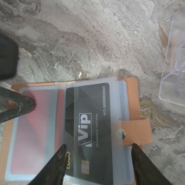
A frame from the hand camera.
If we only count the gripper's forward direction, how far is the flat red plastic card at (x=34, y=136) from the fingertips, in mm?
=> 20 millimetres.
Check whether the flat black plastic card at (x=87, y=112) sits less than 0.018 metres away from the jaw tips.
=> no
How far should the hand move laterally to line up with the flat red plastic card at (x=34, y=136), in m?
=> It comes to 0.074 metres to the left.
